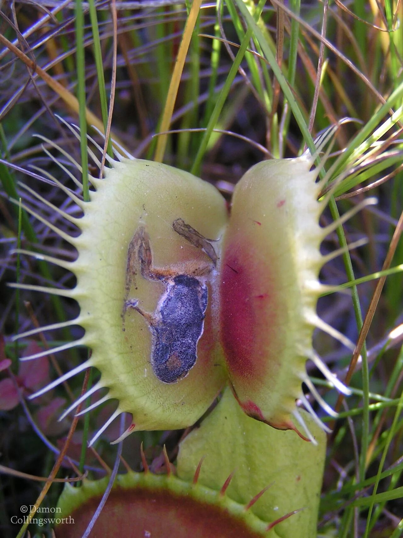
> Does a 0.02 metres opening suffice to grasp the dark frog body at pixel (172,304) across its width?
Yes
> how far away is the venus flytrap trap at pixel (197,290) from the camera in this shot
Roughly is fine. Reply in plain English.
As far as I can tell, the venus flytrap trap at pixel (197,290) is 0.09 metres from the camera.
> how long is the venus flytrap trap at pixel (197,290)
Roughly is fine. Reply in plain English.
From one end to the other, the venus flytrap trap at pixel (197,290) is roughly 0.04 metres.
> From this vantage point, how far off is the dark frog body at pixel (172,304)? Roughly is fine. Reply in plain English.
The dark frog body at pixel (172,304) is at a depth of 0.08 metres.
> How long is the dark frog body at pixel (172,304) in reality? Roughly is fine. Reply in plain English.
The estimate for the length of the dark frog body at pixel (172,304) is 0.02 metres.
